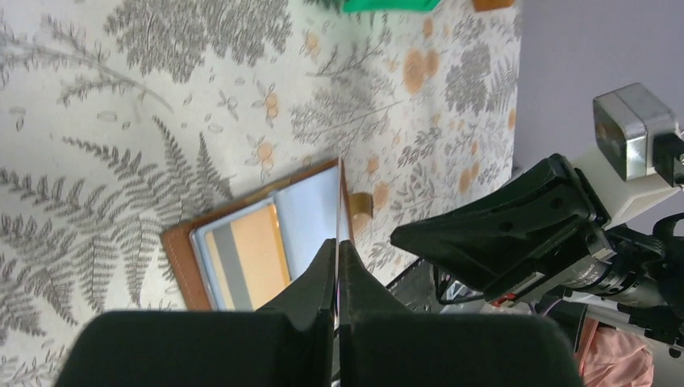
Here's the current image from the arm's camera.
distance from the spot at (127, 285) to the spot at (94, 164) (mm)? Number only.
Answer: 71
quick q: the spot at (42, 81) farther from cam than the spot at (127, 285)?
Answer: No.
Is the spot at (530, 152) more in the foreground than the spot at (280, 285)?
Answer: No.
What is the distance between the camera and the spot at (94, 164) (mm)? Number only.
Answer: 176
